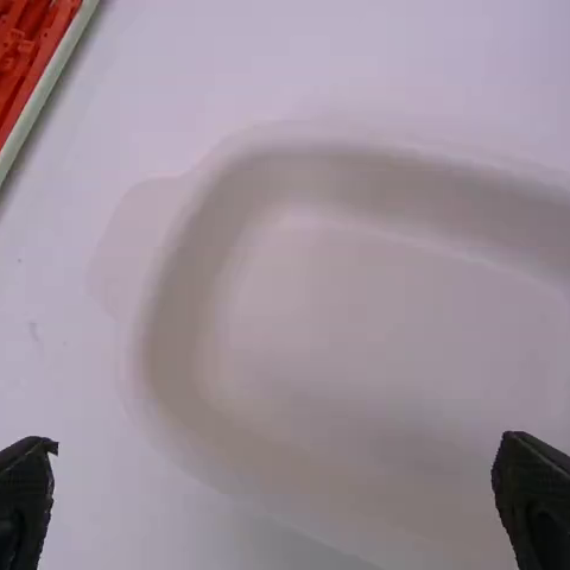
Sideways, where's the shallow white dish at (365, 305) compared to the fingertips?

1.5 inches to the right

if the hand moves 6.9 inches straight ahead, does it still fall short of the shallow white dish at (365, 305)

no

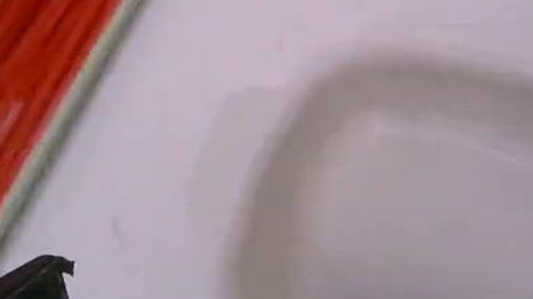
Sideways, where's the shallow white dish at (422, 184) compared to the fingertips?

2.0 inches to the right

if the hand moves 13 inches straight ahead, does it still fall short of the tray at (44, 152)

no

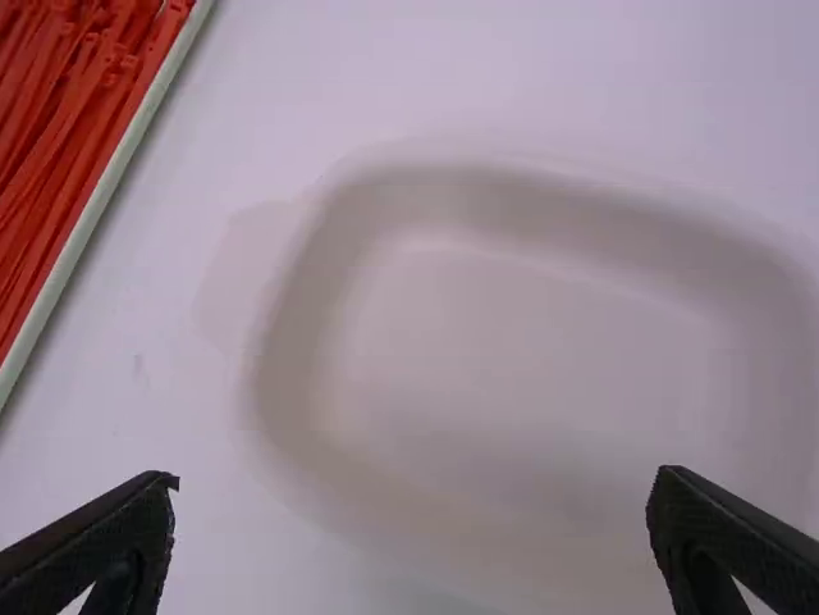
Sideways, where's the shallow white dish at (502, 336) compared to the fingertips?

1.4 inches to the right

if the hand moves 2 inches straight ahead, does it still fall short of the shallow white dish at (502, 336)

yes

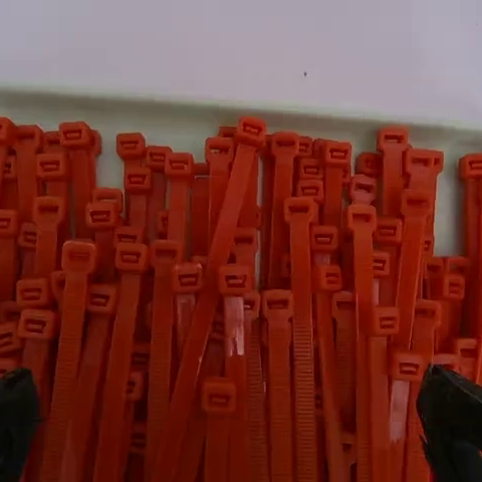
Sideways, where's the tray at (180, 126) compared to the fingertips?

0.7 inches to the left

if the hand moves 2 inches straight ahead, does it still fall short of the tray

yes

